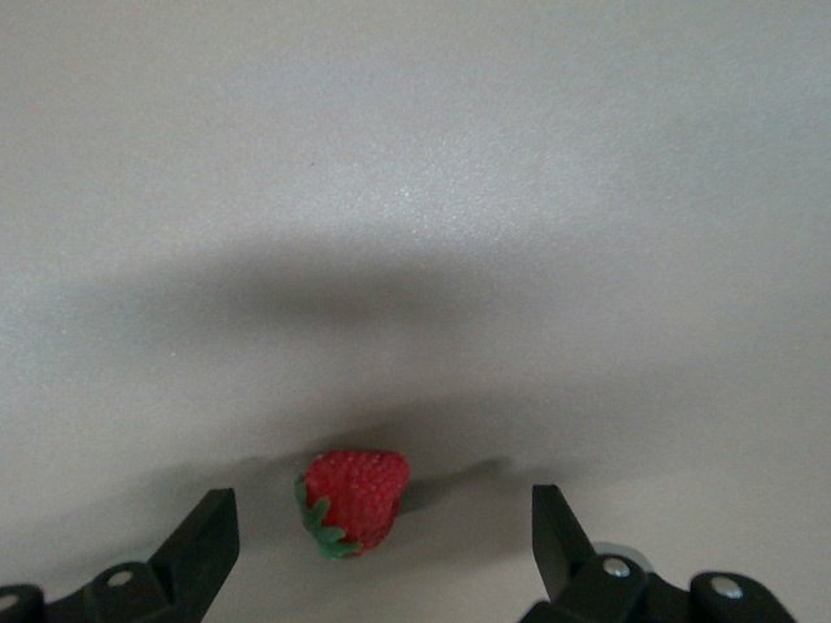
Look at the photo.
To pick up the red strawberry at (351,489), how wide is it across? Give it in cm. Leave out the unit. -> 3
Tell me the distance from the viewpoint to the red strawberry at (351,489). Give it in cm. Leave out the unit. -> 15
